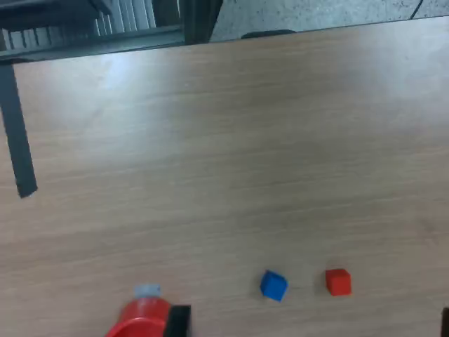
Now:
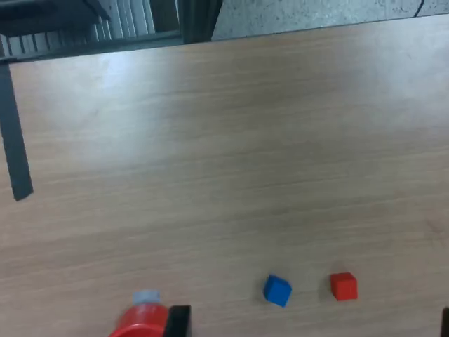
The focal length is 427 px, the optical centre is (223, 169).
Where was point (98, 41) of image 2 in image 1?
[99, 35]
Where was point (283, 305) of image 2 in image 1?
[279, 300]
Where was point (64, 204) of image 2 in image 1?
[67, 201]
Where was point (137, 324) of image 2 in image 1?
[138, 317]
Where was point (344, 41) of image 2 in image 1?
[342, 43]
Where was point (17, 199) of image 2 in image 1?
[21, 196]
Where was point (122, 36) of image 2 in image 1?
[123, 31]
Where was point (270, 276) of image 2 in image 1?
[267, 272]
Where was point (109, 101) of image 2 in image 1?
[111, 101]
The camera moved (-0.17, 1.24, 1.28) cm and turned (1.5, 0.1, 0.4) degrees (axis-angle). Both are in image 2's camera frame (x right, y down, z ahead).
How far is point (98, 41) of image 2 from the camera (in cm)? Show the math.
Same point in image 1: (99, 35)
Lens distortion: small
Without the rotation = (99, 35) rotated by (-1.5, -0.1, -0.4) degrees = (98, 48)
Parallax in y = 48 - 41 = 7 px, too small to triangulate
Estimated depth ~ 101.5 cm
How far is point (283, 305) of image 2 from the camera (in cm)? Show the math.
Same point in image 1: (279, 300)
Lens distortion: small
Without the rotation = (279, 300) rotated by (-1.5, -0.1, -0.4) degrees = (280, 312)
Parallax in y = 312 - 305 = 7 px, too small to triangulate
Estimated depth ~ 53.0 cm
